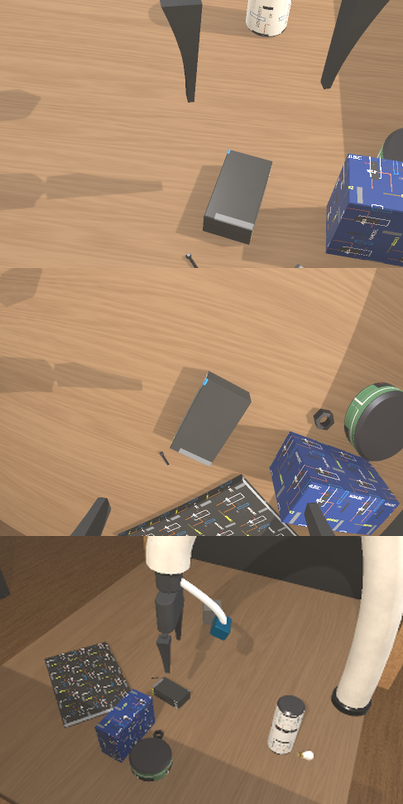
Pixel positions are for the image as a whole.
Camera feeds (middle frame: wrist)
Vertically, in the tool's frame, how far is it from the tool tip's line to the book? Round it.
18 centimetres down

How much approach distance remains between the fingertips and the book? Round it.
13 centimetres

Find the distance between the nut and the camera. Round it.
25 centimetres

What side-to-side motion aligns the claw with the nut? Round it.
12 centimetres to the right

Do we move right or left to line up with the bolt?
left

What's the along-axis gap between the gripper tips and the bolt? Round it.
14 centimetres

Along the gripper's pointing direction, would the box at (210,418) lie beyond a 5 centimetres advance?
yes

